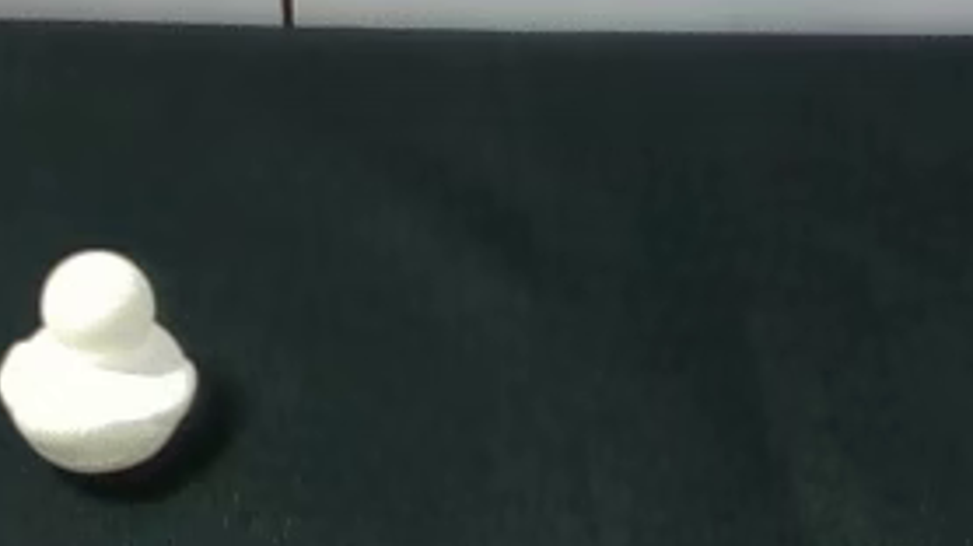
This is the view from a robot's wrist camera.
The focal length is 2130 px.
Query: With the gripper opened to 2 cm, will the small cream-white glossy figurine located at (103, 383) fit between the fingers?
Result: No
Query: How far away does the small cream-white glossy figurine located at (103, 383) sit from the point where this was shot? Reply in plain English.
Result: The camera is separated from the small cream-white glossy figurine located at (103, 383) by 509 mm.
